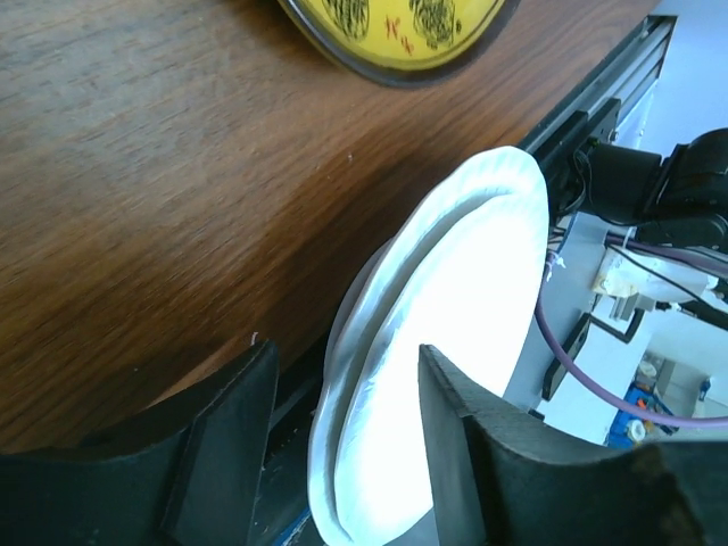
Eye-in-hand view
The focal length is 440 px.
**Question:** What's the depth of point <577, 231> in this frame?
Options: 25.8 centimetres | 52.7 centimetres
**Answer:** 52.7 centimetres

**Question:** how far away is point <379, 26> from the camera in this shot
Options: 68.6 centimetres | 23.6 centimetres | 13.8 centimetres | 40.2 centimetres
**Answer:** 13.8 centimetres

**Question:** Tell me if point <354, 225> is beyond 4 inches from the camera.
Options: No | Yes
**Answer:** Yes

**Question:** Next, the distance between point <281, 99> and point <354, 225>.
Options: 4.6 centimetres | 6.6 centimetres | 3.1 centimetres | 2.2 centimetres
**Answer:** 6.6 centimetres

